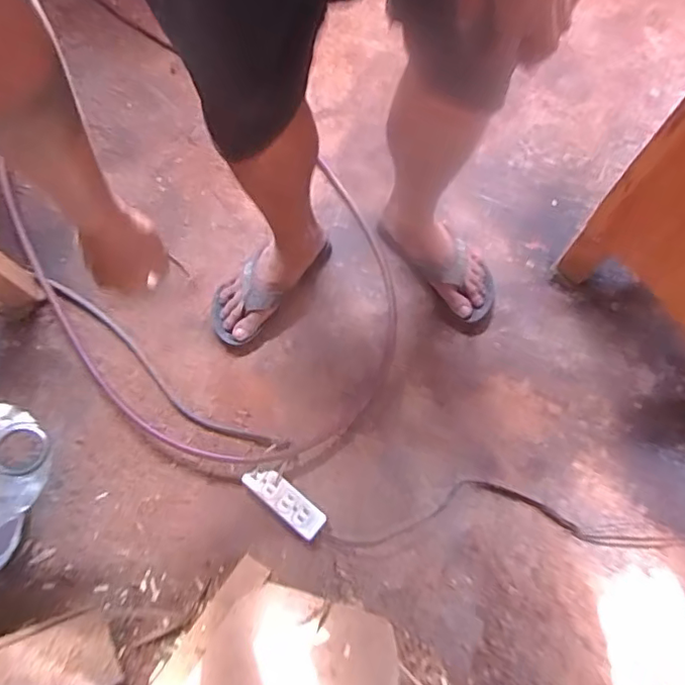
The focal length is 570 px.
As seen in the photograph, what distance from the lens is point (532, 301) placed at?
3.221 ft

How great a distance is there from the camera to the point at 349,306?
3.234 ft

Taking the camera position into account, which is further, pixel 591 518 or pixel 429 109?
pixel 591 518

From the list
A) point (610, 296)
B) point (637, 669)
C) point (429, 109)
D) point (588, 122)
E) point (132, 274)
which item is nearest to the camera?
point (132, 274)

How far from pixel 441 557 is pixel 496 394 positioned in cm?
27.1

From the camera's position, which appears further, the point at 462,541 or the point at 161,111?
the point at 161,111

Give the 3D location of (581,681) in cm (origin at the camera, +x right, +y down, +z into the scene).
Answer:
(33.8, 48.0, 80.0)

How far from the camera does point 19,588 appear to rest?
83.6cm

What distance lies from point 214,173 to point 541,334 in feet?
2.192

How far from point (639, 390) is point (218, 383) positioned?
2.273 feet

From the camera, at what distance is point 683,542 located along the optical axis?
2.811ft

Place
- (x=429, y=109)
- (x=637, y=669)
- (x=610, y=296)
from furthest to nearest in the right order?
1. (x=610, y=296)
2. (x=637, y=669)
3. (x=429, y=109)

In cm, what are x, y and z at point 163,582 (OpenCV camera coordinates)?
(-27.0, 36.1, 85.1)

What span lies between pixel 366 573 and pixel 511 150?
80.1 centimetres

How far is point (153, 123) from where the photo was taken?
110.0 cm

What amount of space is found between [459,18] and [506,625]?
0.782 meters

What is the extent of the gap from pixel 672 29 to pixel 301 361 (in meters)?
1.055

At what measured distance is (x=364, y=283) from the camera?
0.998m

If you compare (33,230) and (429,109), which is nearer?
(429,109)

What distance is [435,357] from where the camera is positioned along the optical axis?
0.953 metres

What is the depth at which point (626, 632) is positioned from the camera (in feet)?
2.710

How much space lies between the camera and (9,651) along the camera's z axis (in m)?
0.662

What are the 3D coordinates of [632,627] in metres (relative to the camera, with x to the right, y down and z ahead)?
(0.425, 0.418, 0.827)
